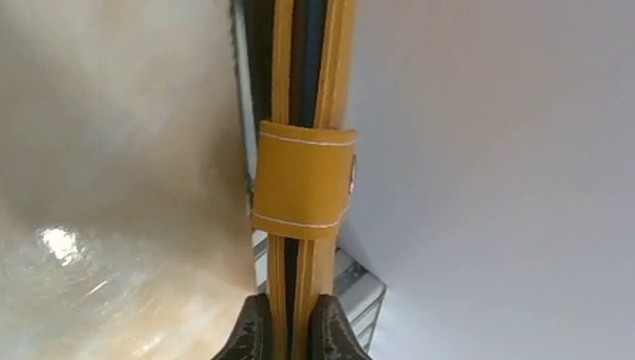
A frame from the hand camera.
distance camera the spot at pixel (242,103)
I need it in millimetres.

It's about 129 millimetres away.

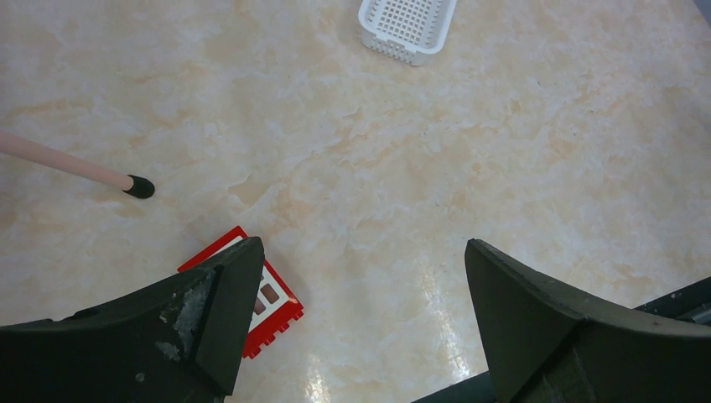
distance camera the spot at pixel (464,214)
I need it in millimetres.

It's about 410 millimetres away.

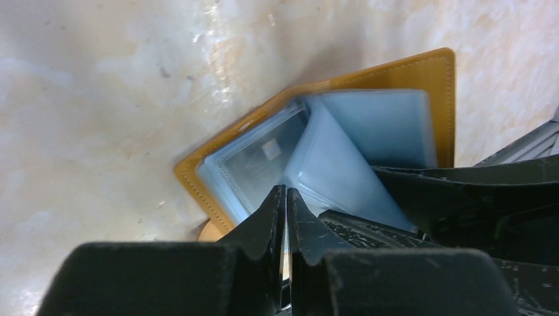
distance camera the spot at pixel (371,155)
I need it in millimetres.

It's about 173 millimetres away.

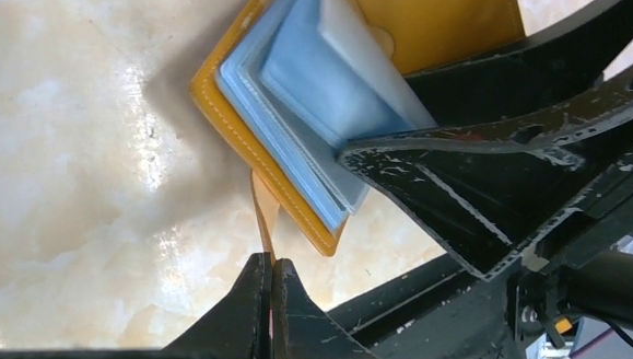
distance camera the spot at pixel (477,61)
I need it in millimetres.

It's about 213 millimetres away.

